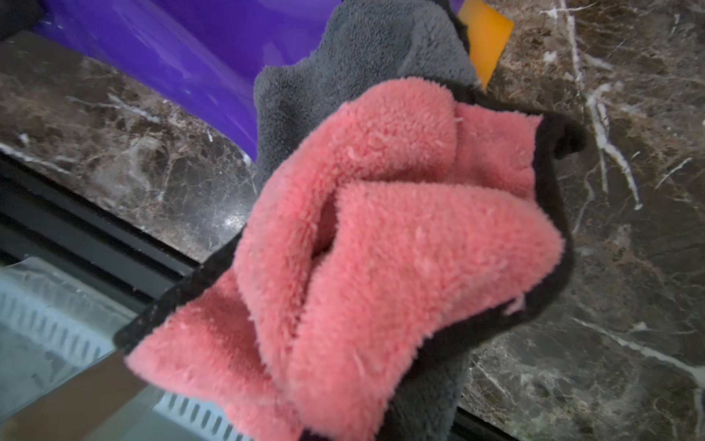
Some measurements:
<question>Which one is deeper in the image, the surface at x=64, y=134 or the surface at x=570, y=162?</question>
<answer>the surface at x=64, y=134</answer>
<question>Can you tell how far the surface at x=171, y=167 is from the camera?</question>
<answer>about 0.201 m</answer>
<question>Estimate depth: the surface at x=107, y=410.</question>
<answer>about 0.159 m</answer>
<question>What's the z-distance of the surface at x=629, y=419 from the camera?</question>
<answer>about 0.188 m</answer>
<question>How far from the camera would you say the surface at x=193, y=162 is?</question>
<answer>about 0.199 m</answer>
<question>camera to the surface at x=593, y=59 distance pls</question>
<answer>about 0.169 m</answer>
